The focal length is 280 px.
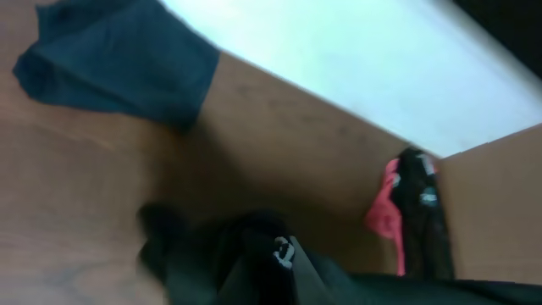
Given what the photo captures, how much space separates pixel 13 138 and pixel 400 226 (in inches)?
36.06

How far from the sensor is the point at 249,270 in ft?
0.23

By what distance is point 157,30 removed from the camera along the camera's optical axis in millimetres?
566

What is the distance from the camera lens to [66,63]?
1.515 feet

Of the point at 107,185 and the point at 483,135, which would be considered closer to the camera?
the point at 107,185

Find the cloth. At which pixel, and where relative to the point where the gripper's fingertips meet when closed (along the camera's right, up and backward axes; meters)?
(253, 263), offset (-0.004, 0.003, 0.020)

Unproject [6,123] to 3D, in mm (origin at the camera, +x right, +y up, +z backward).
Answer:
(-429, 48, -438)

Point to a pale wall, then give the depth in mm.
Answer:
[356,58], 697 mm

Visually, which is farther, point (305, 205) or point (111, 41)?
point (305, 205)

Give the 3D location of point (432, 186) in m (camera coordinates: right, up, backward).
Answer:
(0.551, -0.116, -0.947)

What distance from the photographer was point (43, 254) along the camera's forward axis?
405mm

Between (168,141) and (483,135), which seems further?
(483,135)

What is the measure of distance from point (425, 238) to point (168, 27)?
0.91 meters

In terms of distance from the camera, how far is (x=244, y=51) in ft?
2.33

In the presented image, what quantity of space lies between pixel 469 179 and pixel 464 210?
116 millimetres

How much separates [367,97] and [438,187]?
1.519ft

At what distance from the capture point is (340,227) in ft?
2.36

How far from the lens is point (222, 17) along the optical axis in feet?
2.05

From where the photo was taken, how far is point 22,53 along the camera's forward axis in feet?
1.59
